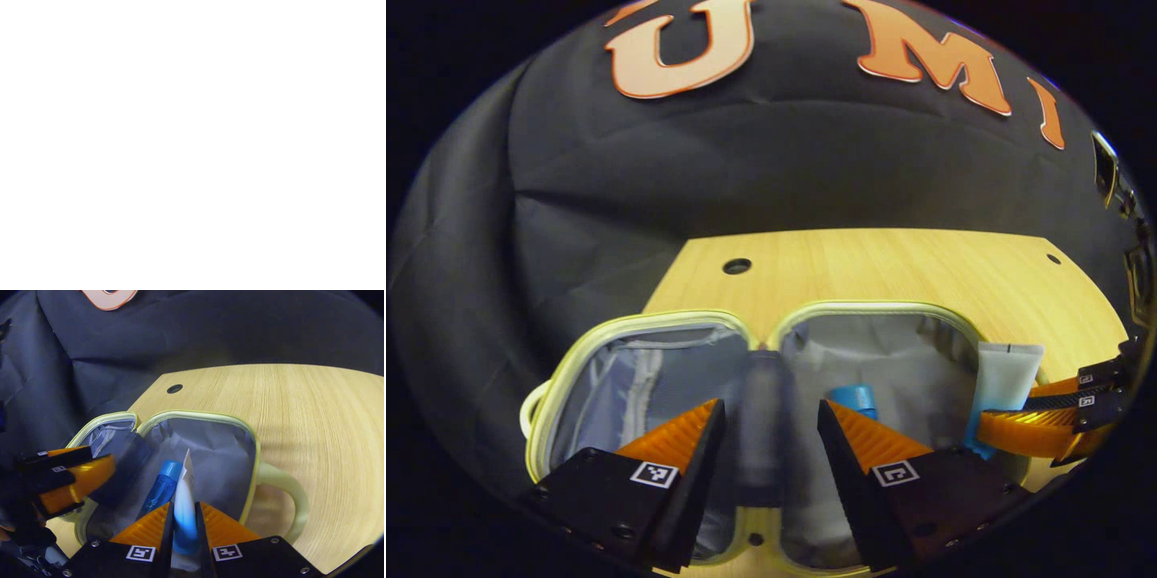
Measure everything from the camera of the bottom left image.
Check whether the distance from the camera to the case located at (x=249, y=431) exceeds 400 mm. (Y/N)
N
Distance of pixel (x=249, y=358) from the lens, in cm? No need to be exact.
43 cm
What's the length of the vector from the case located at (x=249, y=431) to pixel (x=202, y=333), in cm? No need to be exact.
38 cm
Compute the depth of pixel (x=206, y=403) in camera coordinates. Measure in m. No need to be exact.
0.41 m
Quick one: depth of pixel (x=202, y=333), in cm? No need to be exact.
39 cm
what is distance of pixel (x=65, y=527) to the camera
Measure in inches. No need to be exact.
9 in
